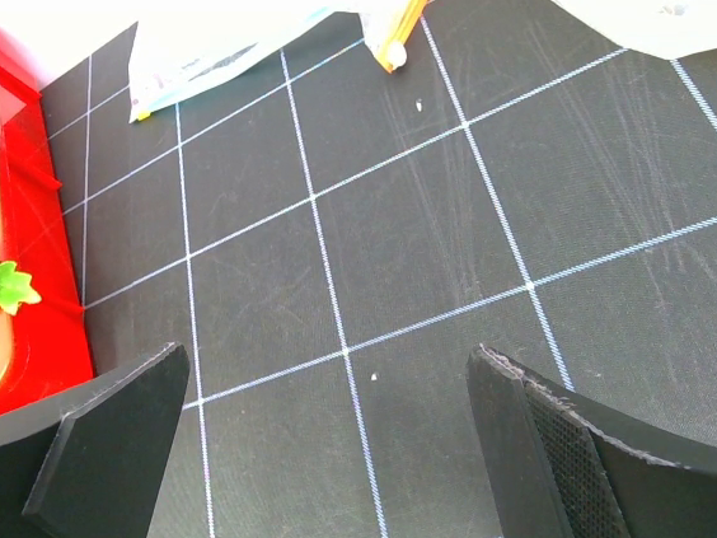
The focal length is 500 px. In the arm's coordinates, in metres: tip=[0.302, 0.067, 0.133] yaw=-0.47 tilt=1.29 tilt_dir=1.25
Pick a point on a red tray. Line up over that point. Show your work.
Red tray: pixel (42, 361)
Where the gripper would land: (439, 417)
Gap right in the picture ≈ -0.244 m
Gap up in the picture ≈ 0.042 m
Picture right, in the arm's axes = (cos(yaw), sin(yaw)) = (cos(-0.47), sin(-0.47)) = (0.892, -0.453)
Picture up, in the arm's axes = (-sin(yaw), cos(yaw)) = (0.453, 0.892)
Move = gap right × picture right + gap up × picture up = -0.244 × (0.892, -0.453) + 0.042 × (0.453, 0.892) = (-0.199, 0.148) m
Goal = tip + move = (0.302, 0.067) + (-0.199, 0.148) = (0.103, 0.215) m
Length of the move = √((-0.199)² + 0.148²) = 0.248 m
Lined up already (within 0.02 m)? 0.248 ≥ 0.02, so no
